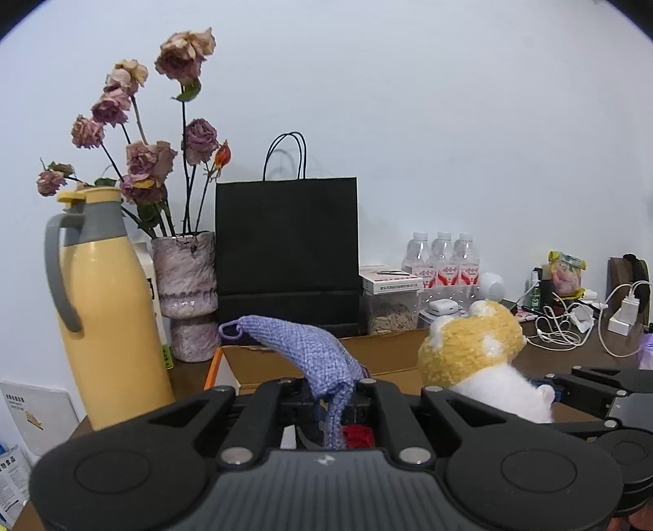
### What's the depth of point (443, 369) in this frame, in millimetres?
~180 mm

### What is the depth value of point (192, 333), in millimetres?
~519 mm

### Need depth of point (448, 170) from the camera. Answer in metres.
~0.626 m

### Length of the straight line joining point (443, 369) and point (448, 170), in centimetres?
~59.7 cm

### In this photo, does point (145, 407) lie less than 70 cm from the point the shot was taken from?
Yes

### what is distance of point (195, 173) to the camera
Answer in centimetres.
~53.9 cm

